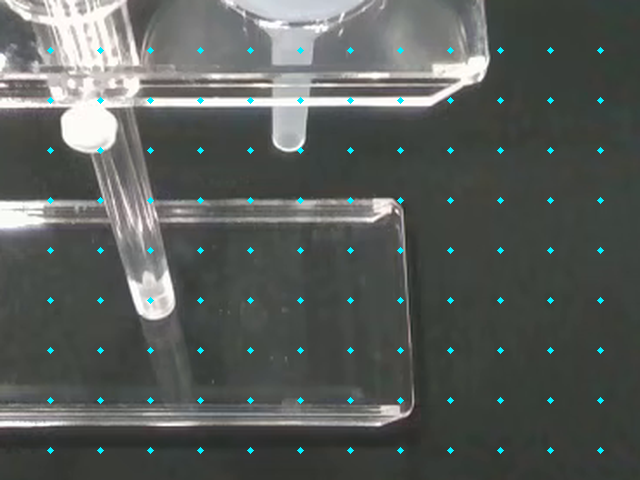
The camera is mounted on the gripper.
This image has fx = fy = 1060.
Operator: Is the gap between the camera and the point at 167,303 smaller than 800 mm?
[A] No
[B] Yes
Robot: [B]
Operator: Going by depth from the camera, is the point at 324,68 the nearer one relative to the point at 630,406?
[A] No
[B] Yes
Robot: [B]
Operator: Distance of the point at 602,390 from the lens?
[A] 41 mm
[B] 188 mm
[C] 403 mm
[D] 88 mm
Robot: [C]
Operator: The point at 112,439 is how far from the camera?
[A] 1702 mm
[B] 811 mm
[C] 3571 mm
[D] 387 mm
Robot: [D]
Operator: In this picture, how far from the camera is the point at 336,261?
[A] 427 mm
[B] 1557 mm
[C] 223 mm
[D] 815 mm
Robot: [A]
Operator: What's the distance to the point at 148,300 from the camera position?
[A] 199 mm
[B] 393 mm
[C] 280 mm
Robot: [B]
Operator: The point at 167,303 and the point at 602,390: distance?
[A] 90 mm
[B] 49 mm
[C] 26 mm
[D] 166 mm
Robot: [D]
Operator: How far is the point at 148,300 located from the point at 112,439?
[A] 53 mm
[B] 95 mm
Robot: [A]
